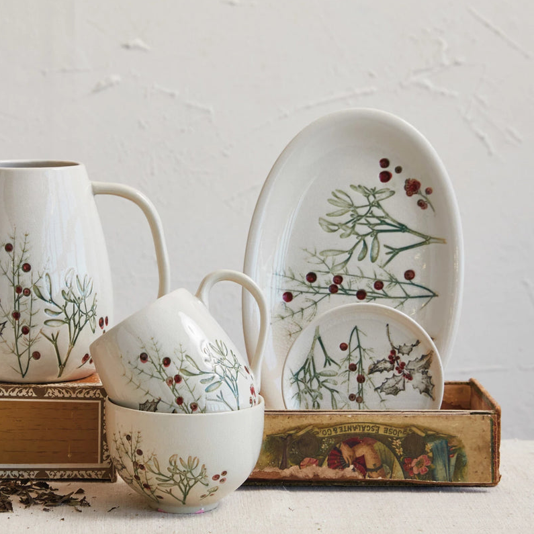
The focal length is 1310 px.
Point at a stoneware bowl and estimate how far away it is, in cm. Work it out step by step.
Pixel: (185, 454)
Opposite edges: (109, 450), (257, 454)
Size in the image = √((257 - 109)² + (454 - 450)²) = 148 px
Actual size ≈ 11.8 cm
Depth = focal length × actual size / size in the image = 1310 × 11.8 / 148 = 104.4 cm
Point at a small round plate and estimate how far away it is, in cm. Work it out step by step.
Pixel: (363, 362)
Opposite edges: (283, 365), (440, 362)
Size in the image = √((440 - 283)² + (365 - 362)²) = 157 px
Actual size ≈ 14.2 cm
Depth = focal length × actual size / size in the image = 1310 × 14.2 / 157 = 118.5 cm
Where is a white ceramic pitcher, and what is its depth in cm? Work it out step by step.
Pixel: (31, 269)
Opposite edges: (15, 381), (48, 162)
Size in the image = √((48 - 15)² + (381 - 162)²) = 221 px
Actual size ≈ 18.9 cm
Depth = focal length × actual size / size in the image = 1310 × 18.9 / 221 = 112.0 cm
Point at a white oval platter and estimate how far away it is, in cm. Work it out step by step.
Pixel: (354, 232)
Opposite edges: (263, 395), (418, 131)
Size in the image = √((418 - 263)² + (395 - 131)²) = 306 px
Actual size ≈ 28.2 cm
Depth = focal length × actual size / size in the image = 1310 × 28.2 / 306 = 120.7 cm
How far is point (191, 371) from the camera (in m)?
1.03
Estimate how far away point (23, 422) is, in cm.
112.7
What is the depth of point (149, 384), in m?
1.03
